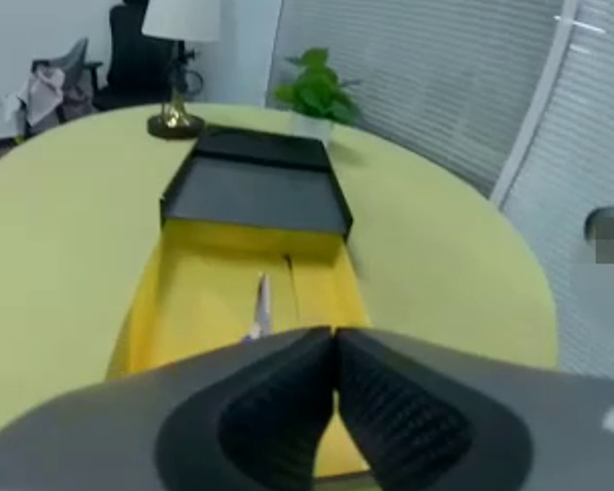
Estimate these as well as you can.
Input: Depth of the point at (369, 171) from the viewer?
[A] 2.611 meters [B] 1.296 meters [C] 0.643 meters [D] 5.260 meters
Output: C
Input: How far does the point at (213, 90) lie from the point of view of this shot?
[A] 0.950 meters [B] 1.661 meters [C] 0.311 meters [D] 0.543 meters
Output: B
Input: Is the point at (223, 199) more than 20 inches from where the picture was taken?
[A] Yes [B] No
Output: B
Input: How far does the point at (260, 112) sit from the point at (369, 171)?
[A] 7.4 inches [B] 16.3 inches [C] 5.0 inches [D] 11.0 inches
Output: B
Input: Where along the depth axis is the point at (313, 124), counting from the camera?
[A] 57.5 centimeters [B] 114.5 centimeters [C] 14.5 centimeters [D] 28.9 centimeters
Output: A
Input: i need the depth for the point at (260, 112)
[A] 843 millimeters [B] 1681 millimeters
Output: A
